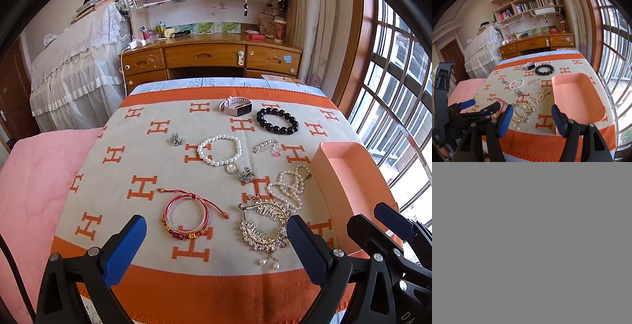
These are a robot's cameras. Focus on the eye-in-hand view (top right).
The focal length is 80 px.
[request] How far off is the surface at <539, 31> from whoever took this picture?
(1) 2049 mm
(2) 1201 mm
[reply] (2)
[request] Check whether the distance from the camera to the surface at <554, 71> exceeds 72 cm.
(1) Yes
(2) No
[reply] (2)
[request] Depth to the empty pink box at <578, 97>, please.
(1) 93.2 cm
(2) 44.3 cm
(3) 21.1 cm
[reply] (3)
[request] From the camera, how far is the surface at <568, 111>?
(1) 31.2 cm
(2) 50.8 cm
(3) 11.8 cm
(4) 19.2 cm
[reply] (4)
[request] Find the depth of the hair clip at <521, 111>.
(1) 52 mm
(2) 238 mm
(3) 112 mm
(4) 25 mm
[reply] (2)
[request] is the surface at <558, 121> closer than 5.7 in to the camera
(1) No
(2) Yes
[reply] (2)
